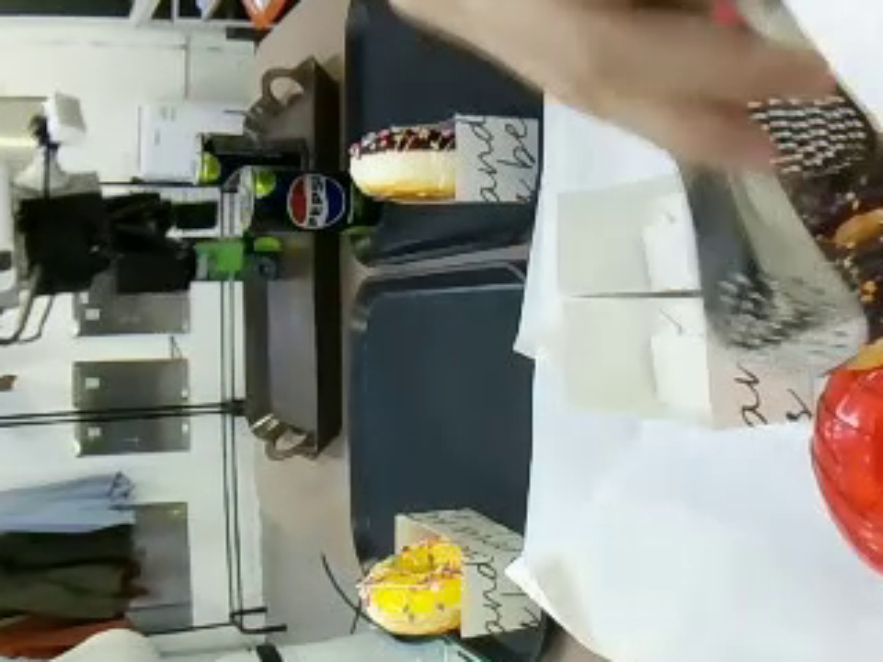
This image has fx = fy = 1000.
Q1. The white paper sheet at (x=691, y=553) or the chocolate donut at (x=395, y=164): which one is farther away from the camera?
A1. The chocolate donut.

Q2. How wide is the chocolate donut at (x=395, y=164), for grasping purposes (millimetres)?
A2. 45 millimetres.

